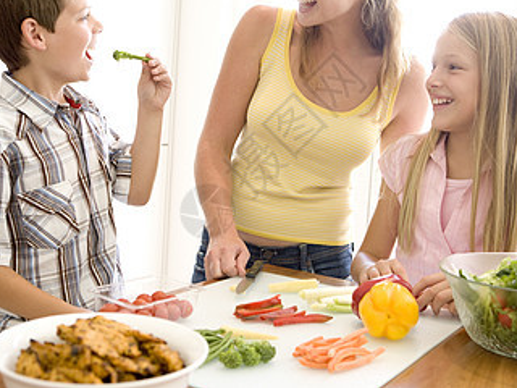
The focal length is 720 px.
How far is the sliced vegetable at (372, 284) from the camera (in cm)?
113.4
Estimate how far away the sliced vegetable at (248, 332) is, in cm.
102.6
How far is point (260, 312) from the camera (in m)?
1.125
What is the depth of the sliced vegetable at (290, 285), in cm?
127.7
